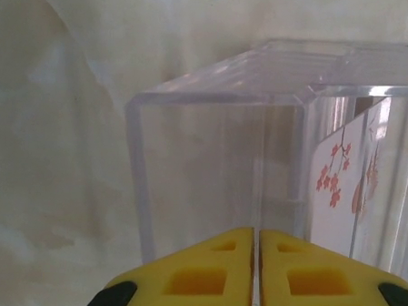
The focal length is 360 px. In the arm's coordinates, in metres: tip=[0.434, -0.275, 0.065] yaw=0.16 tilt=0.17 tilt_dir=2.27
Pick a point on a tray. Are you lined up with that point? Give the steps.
Tray: pixel (198, 168)
Spot straight below the gripper: (267, 166)
Offset right in the picture ≈ -0.028 m
Offset up in the picture ≈ -0.003 m
Picture right, in the arm's axes = (cos(yaw), sin(yaw)) = (cos(0.16), sin(0.16)) = (0.987, 0.159)
Picture up, in the arm's axes = (-sin(yaw), cos(yaw)) = (-0.159, 0.987)
Move = offset right * picture right + offset up * picture up = -0.028 * (0.987, 0.159) + (-0.003) * (-0.159, 0.987) = (-0.027, -0.007) m
New position = tip + move = (0.434, -0.275) + (-0.027, -0.007) = (0.407, -0.282) m
Distance to move = sqrt((-0.027)^2 + (-0.007)^2) = 0.028 m
Lined up (within 0.02 m)? 0.028 >= 0.02, so no
